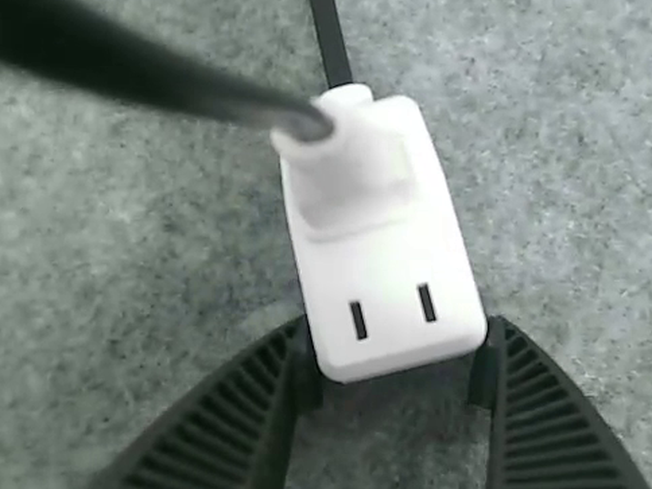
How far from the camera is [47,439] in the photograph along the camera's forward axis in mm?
118

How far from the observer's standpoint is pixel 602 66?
0.477ft

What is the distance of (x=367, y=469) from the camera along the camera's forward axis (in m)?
0.12

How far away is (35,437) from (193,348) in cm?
3.2

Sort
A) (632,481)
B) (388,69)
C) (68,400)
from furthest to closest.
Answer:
1. (388,69)
2. (68,400)
3. (632,481)

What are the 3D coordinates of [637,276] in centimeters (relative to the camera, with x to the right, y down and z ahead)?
(6.9, 0.7, 13.2)

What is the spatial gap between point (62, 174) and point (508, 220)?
9.5 cm

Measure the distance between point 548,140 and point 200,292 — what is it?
0.09 metres

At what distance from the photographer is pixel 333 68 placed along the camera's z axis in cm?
13.6

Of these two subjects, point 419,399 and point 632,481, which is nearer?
point 632,481

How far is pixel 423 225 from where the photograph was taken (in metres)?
0.10

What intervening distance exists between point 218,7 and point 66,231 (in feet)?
0.20

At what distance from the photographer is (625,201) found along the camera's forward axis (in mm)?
137

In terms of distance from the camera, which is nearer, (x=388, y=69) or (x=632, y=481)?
(x=632, y=481)

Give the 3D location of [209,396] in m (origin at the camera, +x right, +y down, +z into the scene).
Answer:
(-0.018, 0.024, 0.099)

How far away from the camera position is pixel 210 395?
0.325ft

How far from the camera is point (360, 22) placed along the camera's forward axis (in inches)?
5.68

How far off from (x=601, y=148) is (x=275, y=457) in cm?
10.0

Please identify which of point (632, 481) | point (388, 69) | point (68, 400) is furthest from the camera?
point (388, 69)

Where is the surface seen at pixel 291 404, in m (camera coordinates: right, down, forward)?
(-0.006, 0.028, 0.109)

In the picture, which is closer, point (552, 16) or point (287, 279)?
point (287, 279)

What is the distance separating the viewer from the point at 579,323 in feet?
0.42
